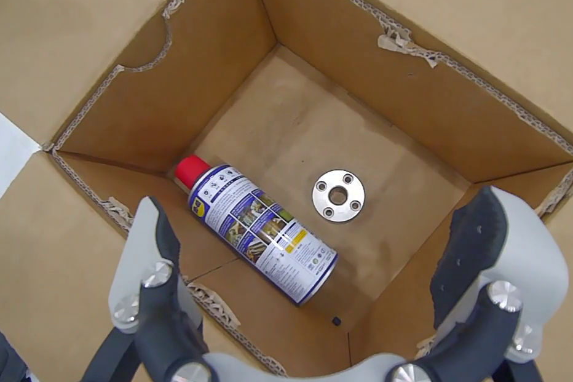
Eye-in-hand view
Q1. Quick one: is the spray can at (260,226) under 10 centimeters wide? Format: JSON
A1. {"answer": true}

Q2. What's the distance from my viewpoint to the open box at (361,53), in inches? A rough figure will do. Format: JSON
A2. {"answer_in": 10}

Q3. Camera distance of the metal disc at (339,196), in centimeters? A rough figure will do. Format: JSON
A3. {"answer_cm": 33}

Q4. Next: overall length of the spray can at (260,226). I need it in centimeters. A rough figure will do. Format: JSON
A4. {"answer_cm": 19}

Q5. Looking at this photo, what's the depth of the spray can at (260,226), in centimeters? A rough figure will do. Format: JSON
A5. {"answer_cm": 28}

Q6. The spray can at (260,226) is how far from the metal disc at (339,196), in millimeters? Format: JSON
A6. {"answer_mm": 96}

